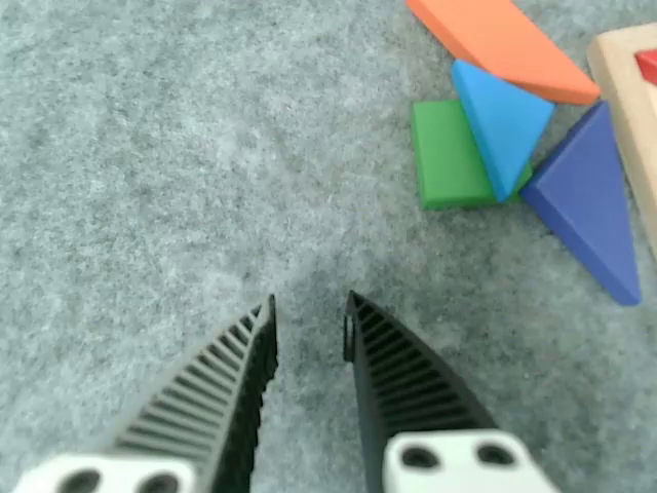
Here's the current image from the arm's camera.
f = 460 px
camera range to the spot at (470,231) (millimeters) ... 147
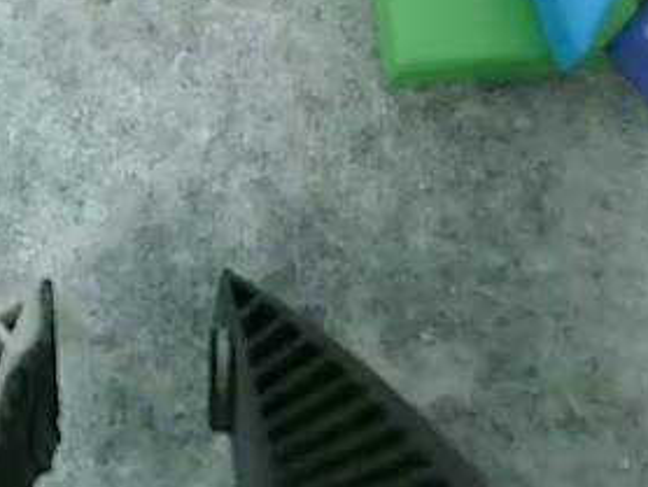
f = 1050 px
camera range to the spot at (71,297) (millimeters) ... 145
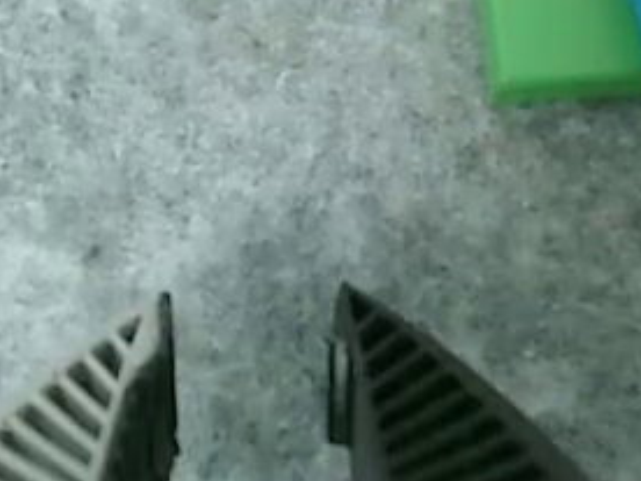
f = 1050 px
camera range to the spot at (542,36) (millimeters) ... 141
